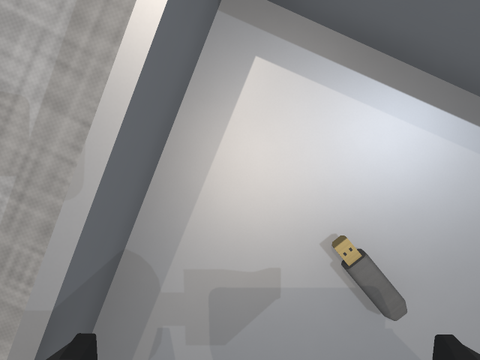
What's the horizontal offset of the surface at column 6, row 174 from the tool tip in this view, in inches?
My estimate is 5 in to the left.
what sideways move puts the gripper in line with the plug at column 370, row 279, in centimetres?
6 cm to the right, roughly.
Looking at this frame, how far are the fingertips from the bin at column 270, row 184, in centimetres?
9 cm from the fingertips.
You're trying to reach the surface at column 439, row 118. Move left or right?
Right!
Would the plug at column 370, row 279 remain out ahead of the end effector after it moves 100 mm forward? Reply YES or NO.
NO
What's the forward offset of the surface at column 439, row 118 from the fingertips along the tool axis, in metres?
0.08 m from the fingertips.
